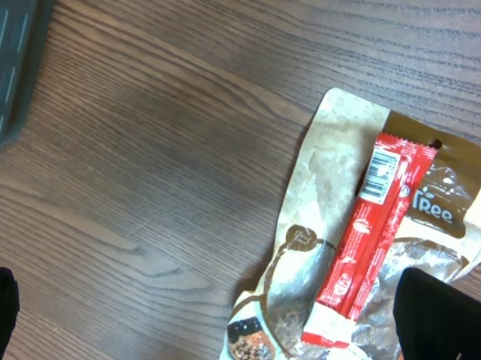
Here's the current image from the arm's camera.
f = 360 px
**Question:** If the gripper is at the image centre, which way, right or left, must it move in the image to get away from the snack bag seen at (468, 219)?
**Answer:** left

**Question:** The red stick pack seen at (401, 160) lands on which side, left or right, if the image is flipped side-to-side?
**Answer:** left

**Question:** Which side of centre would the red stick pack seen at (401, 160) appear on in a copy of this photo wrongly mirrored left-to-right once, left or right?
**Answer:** left

